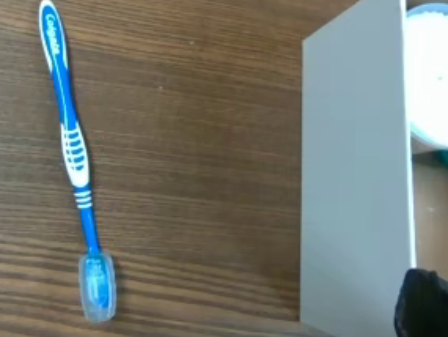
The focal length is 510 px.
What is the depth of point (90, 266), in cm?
27.6
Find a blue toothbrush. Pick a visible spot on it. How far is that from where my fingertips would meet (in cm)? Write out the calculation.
Where the fingertips would meet: pixel (149, 294), depth ≈ 9.5 cm
Blue toothbrush: pixel (96, 271), depth ≈ 27.5 cm
Forward = object depth − fingertip depth = 27.5 − 9.5 = 18.0 cm
Right of the fingertips ≈ -3.0 cm
Down from the fingertips ≈ 5.1 cm
Straight-line distance = √(forward² + right² + down²) = √(18.0² + (-3.0)² + 5.1²) = 18.9 cm
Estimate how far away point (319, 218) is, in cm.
30.0
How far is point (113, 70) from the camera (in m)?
0.319
